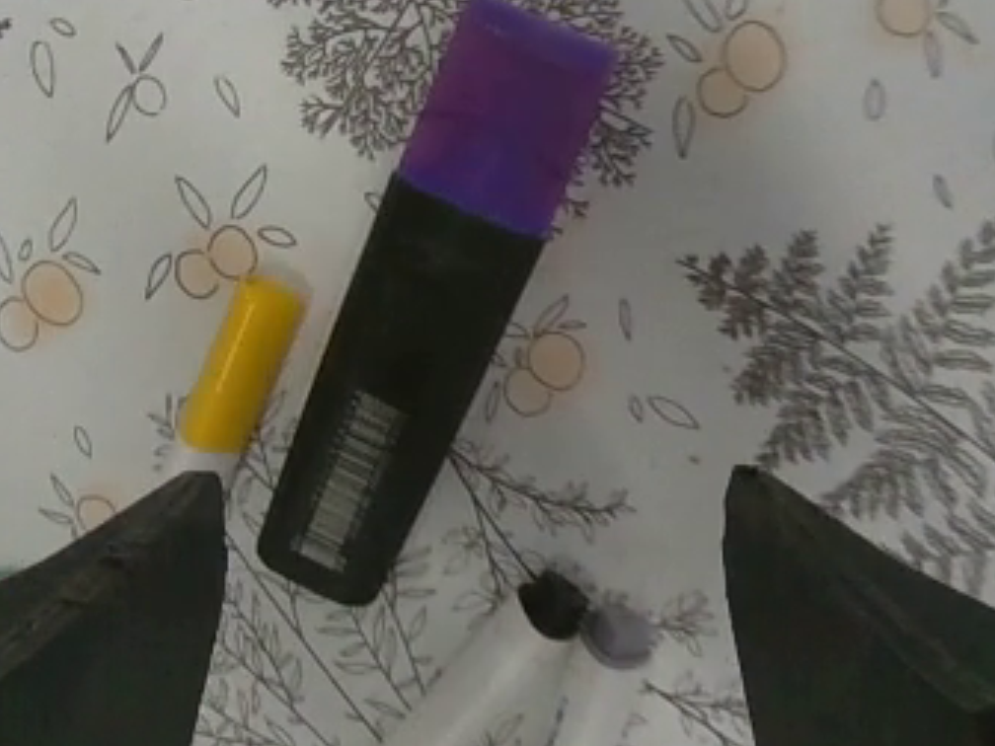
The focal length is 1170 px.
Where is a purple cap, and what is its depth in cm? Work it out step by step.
Position in the image: (513, 105)
Edge pixels: (468, 210), (547, 18)
Size in pixels = sqrt((547 - 468)^2 + (210 - 18)^2) = 208 px
Real size ≈ 3.2 cm
Depth = focal length * real size / size in pixels = 1170 * 3.2 / 208 = 18.0 cm
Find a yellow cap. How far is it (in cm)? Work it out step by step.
Position in the image: (256, 335)
Edge pixels: (207, 450), (279, 275)
Size in pixels = sqrt((279 - 207)^2 + (450 - 275)^2) = 189 px
Real size ≈ 3.3 cm
Depth = focal length * real size / size in pixels = 1170 * 3.3 / 189 = 20.4 cm
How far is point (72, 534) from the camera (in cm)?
22.3
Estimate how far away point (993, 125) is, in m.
0.183
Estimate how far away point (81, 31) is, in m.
0.207
